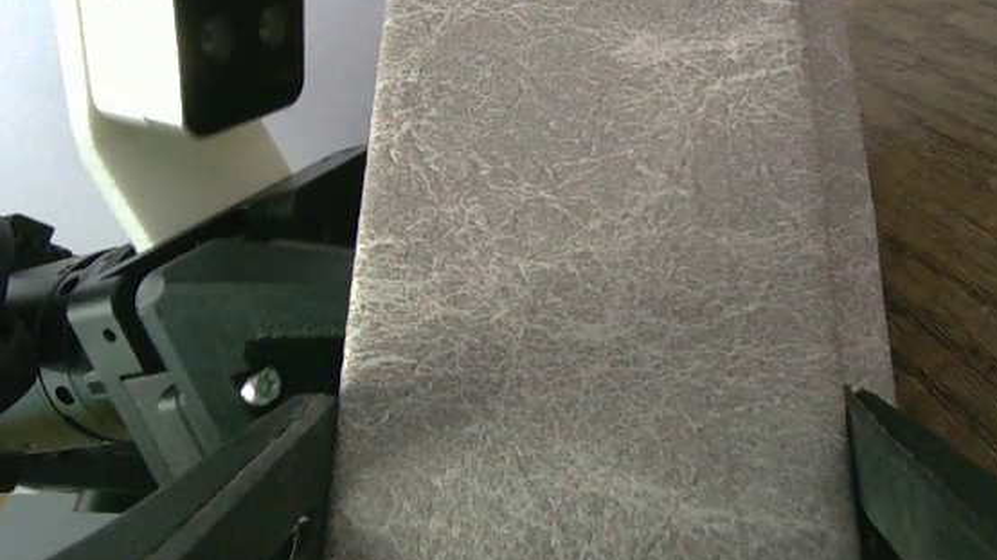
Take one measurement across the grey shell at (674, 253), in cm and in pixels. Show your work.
Actual span ≈ 7.9 cm
Opposite edges: (359, 253), (877, 253)
Apparent span = 877 - 359 = 518 px
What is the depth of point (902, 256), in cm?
14.5
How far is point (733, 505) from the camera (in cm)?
8.2
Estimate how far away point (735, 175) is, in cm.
9.5
